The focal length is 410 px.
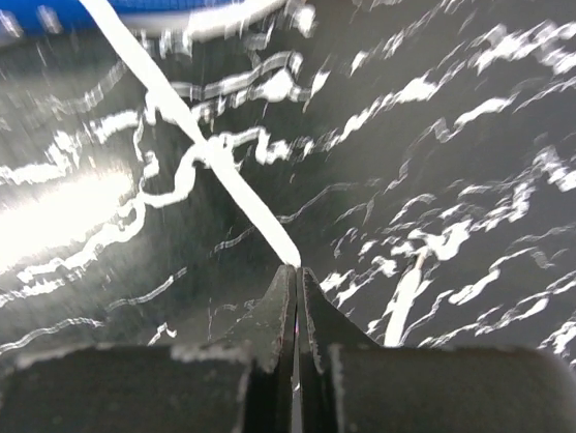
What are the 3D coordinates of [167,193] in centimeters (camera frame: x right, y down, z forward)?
(-7.6, -1.5, 25.7)

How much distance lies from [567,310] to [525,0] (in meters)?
0.291

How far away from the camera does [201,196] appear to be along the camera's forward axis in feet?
0.864

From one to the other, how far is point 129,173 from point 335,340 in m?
0.204

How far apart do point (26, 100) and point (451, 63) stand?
0.289 m

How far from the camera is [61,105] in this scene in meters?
0.232

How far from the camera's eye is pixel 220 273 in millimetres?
274

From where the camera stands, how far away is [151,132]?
0.249 m

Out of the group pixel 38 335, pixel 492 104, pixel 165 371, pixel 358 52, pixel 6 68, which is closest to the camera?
pixel 165 371

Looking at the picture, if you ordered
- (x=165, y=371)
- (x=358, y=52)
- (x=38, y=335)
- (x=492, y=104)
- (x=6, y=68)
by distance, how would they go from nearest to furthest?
(x=165, y=371) → (x=6, y=68) → (x=38, y=335) → (x=358, y=52) → (x=492, y=104)

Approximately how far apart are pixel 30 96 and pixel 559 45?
403 mm

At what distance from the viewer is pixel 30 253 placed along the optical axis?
0.778ft

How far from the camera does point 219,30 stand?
25.3cm

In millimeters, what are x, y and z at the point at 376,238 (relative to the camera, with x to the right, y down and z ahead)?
(68, 17, 309)

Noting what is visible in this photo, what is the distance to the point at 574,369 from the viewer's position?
1.335 feet

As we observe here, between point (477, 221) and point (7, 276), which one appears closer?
point (7, 276)

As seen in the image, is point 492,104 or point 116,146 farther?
point 492,104

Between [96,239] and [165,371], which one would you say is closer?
[165,371]

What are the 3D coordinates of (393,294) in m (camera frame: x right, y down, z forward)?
(0.085, 0.063, 0.321)

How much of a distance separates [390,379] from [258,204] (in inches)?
9.67

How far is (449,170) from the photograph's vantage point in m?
0.323

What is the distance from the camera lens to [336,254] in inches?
11.82

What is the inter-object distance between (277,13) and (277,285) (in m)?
0.209
